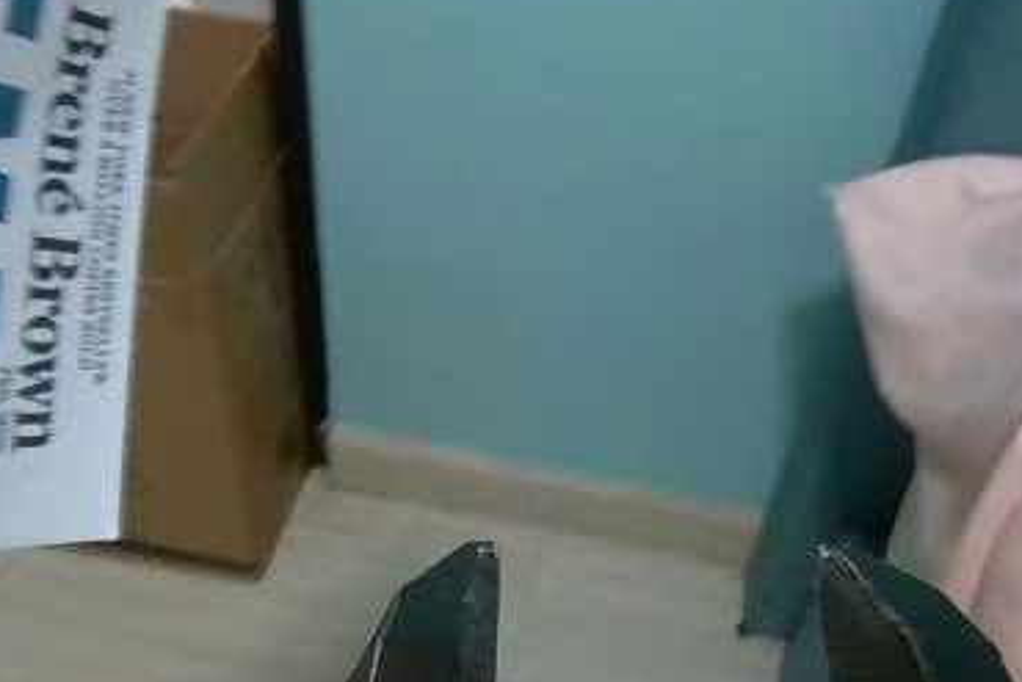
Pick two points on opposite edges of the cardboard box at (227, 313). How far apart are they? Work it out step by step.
Real size ≈ 42.6 cm
Endpoints: (211, 562), (247, 19)
Apparent size = √((247 − 211)² + (562 − 19)²) = 544 px
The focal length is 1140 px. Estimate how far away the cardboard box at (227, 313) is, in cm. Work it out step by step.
Depth = focal length × real size ÷ apparent size = 1140 × 42.6 ÷ 544 = 89.3 cm
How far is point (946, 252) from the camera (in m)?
0.573
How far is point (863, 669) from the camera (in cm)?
9.8
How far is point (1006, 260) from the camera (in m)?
0.552
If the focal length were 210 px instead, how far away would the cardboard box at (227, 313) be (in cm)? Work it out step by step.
Depth = focal length × real size ÷ apparent size = 210 × 42.6 ÷ 544 = 16.4 cm
